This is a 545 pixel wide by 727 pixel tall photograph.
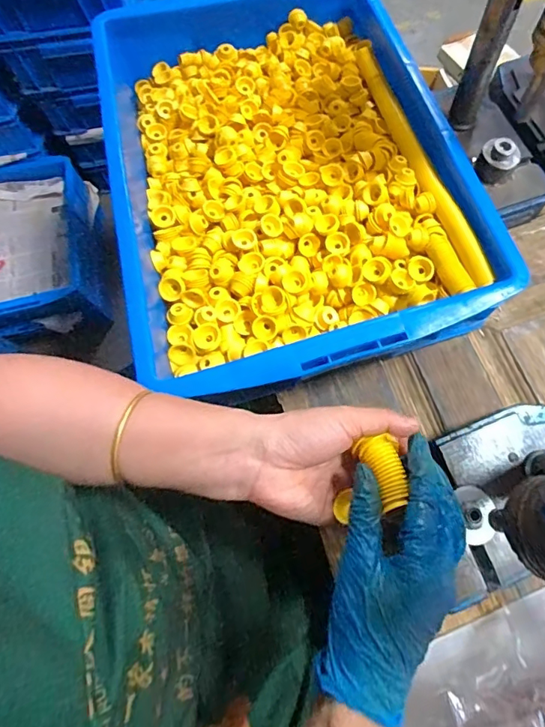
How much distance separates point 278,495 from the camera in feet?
1.098

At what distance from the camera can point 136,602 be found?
1.226 feet

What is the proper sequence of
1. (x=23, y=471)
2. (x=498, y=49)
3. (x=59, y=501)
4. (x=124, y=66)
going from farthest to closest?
1. (x=124, y=66)
2. (x=498, y=49)
3. (x=59, y=501)
4. (x=23, y=471)

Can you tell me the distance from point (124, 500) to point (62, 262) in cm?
72.8

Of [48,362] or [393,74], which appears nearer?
[48,362]

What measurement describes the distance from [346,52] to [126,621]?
0.610 metres

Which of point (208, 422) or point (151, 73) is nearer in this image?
point (208, 422)

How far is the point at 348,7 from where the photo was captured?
1.767ft

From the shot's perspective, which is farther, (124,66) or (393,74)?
(124,66)

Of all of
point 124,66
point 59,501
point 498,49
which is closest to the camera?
point 59,501

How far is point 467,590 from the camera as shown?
419mm

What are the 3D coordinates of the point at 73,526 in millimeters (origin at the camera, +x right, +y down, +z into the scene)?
(-125, 96, 357)

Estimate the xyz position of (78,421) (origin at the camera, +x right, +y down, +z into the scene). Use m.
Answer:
(-0.122, 0.029, 0.340)

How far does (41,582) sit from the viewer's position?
11.60 inches

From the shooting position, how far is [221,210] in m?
0.497

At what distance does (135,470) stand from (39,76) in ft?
2.795

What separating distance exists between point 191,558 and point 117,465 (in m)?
0.143

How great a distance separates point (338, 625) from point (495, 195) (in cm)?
43.9

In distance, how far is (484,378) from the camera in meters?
0.495

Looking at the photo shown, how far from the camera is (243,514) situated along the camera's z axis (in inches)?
19.73

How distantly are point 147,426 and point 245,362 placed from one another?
9.5cm

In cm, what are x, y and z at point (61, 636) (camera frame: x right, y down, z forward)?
(-10.5, 13.2, 30.0)

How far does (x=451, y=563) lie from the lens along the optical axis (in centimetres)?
31.2
